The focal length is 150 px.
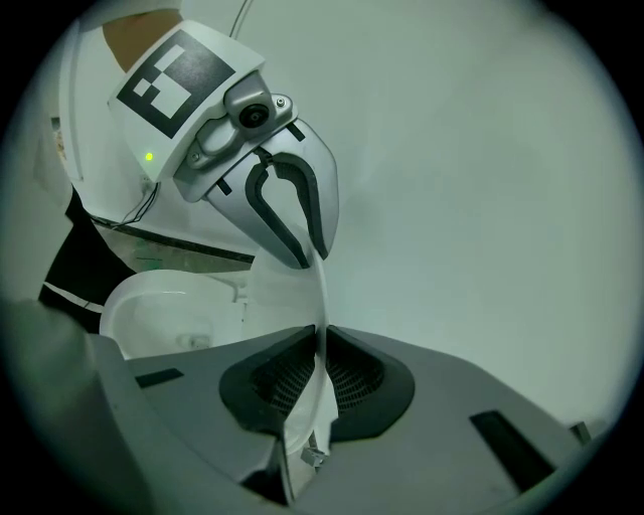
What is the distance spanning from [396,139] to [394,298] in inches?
24.08

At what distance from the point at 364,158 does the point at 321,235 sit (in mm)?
599

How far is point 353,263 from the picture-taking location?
2.093 feet

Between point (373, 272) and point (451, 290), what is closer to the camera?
point (451, 290)

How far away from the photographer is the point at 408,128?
0.451 m

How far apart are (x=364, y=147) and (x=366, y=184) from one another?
0.177 meters

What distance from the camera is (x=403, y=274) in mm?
450

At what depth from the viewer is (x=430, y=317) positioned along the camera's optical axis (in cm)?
34.8

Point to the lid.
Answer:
(292, 302)

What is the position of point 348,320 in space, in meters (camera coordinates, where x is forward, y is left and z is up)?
(0.588, -0.108, -0.272)

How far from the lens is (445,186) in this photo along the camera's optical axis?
37.4 cm

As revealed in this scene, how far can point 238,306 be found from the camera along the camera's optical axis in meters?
0.395

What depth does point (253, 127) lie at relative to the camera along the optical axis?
2.81 inches

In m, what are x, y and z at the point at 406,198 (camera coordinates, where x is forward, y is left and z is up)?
(0.489, -0.301, 0.200)

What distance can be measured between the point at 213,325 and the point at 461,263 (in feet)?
2.216

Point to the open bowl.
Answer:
(150, 313)

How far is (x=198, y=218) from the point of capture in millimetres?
625

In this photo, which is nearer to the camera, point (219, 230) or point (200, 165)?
point (200, 165)

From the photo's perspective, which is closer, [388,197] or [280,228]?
[280,228]
